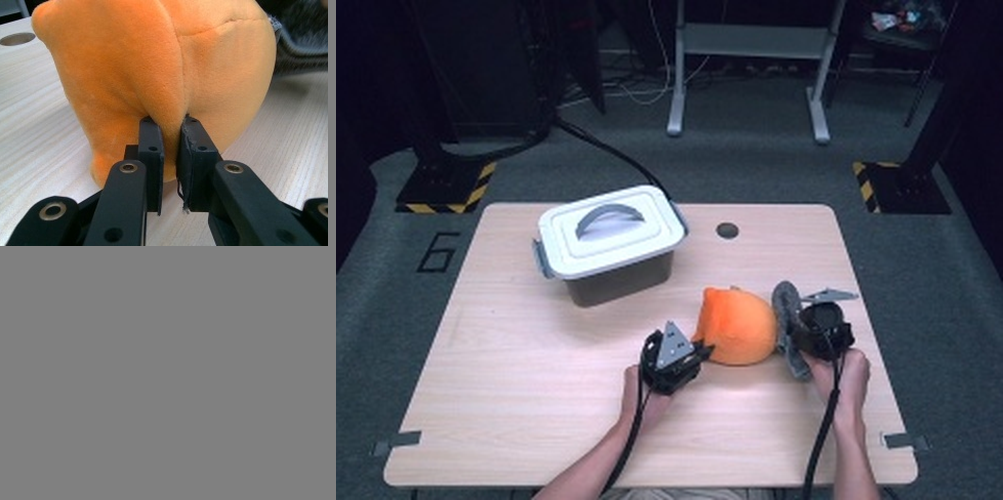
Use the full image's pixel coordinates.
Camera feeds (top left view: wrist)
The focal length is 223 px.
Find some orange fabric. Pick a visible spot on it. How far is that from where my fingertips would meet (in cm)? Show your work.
Where the fingertips would meet: at (167, 137), depth ≈ 11.4 cm
Orange fabric: at (157, 61), depth ≈ 9.6 cm
Ahead = object depth - fingertip depth = 9.6 - 11.4 = -1.8 cm
Right of the fingertips ≈ -0.6 cm
Down from the fingertips ≈ -3.4 cm
Total distance = √(ahead² + right² + down²) = √((-1.8)² + (-0.6)² + (-3.4)²) = 3.9 cm
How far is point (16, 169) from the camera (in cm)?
15.1
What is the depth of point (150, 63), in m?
0.10
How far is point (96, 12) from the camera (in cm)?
10.0
